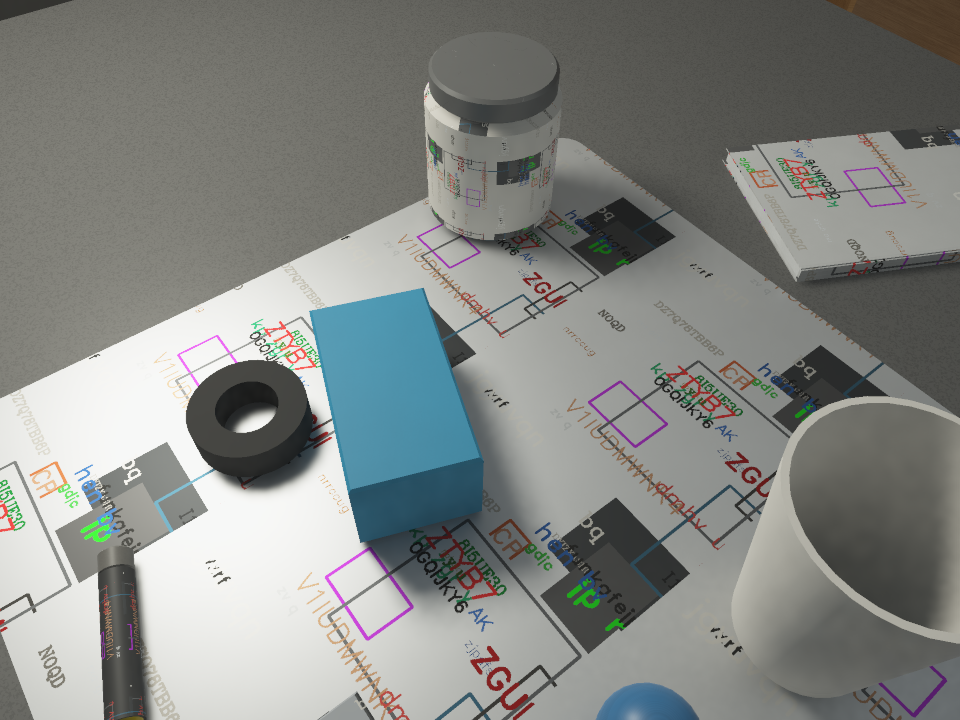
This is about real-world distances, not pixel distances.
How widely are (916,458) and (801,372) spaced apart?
0.142 meters

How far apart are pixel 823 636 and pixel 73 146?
564mm

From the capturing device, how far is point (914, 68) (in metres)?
0.636

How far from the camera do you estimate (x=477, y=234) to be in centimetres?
48.6

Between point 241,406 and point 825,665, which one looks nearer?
point 825,665

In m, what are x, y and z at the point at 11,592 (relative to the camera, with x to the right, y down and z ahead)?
(-0.214, 0.106, 0.347)

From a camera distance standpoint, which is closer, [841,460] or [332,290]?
[841,460]

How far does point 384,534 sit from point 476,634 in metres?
0.064

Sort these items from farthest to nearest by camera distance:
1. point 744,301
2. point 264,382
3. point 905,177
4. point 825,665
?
point 905,177 > point 744,301 > point 264,382 > point 825,665

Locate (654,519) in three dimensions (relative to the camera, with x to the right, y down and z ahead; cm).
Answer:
(8.6, 7.9, 37.5)

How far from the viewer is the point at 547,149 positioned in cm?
45.3

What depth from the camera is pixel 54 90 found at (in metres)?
0.597

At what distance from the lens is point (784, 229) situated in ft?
1.615

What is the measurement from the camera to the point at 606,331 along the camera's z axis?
1.476ft

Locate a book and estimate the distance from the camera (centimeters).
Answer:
(856, 200), 51.2 centimeters

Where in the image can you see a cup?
[870,536]

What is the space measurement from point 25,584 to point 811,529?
35.8 cm

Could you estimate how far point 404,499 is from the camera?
1.125ft

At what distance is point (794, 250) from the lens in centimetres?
48.0
